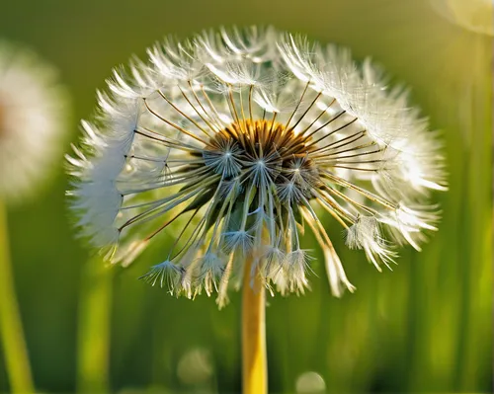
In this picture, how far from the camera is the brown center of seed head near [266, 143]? Roughly 13.0 centimeters.
